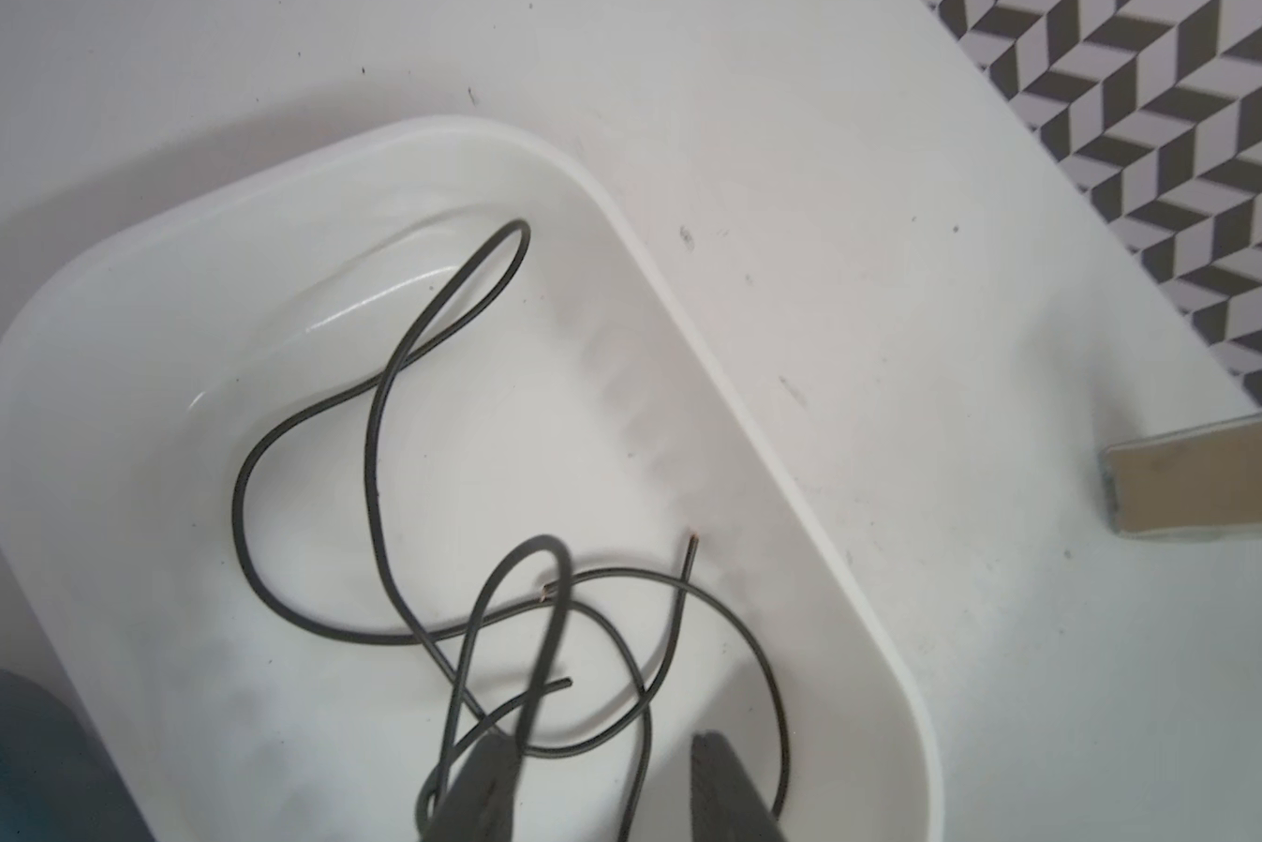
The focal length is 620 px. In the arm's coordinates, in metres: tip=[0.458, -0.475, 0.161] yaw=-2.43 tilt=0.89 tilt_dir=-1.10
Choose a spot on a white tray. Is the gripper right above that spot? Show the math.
White tray: pixel (541, 392)
Spot straight below the gripper: (476, 722)
Error right in the picture ≈ 0.016 m
Error up in the picture ≈ 0.105 m
Picture right, in the arm's axes = (cos(yaw), sin(yaw)) = (cos(-2.43), sin(-2.43)) = (-0.757, -0.653)
Picture up, in the arm's axes = (-sin(yaw), cos(yaw)) = (0.653, -0.757)
Move = error right × picture right + error up × picture up = 0.016 × (-0.757, -0.653) + 0.105 × (0.653, -0.757) = (0.056, -0.090) m
Goal = tip + move = (0.458, -0.475) + (0.056, -0.090) = (0.514, -0.565) m
Distance to move = √(0.056² + (-0.090)²) = 0.106 m
Lined up (within 0.02 m)? 0.106 ≥ 0.02, so no
